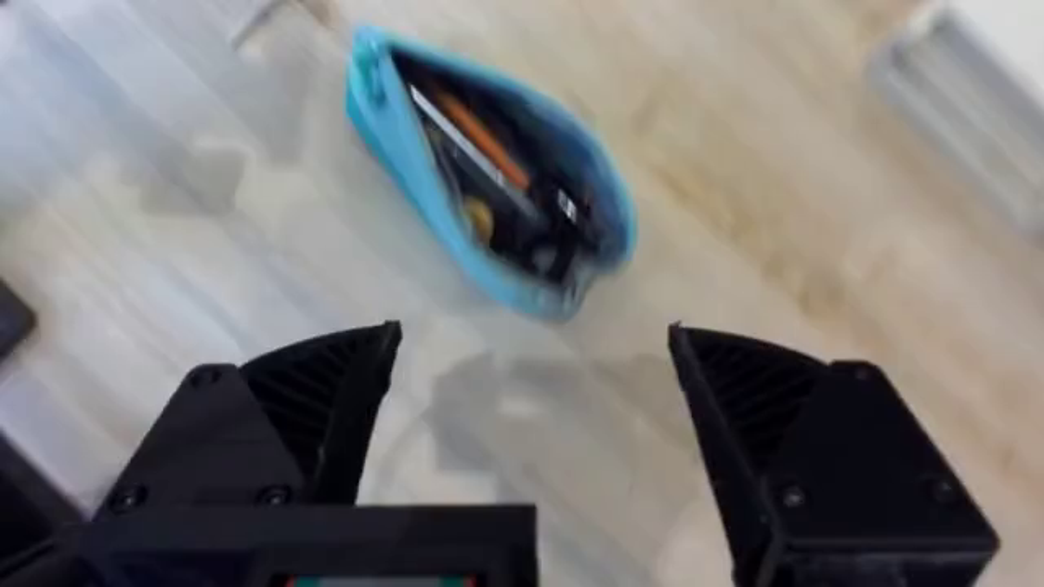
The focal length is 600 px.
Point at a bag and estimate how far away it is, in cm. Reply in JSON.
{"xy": [539, 281], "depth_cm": 38.7}
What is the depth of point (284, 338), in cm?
42.1
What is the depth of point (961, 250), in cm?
44.5
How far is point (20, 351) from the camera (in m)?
0.415
